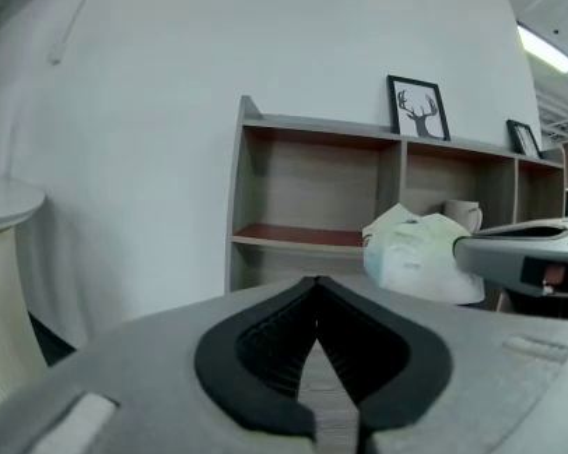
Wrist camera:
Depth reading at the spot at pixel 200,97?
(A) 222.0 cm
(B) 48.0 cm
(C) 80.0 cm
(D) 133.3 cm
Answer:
B
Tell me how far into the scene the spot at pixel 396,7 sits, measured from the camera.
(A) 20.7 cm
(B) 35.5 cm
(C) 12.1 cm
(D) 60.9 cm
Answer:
B
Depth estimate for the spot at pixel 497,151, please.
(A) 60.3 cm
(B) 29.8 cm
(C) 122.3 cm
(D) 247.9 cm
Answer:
B
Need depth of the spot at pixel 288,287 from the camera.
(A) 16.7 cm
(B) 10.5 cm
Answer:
B
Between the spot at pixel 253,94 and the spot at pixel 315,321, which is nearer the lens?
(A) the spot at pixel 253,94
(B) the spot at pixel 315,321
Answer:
B
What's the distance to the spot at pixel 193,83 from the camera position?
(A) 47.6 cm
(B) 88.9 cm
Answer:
A
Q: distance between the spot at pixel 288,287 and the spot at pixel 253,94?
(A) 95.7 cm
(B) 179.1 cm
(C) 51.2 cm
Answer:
C
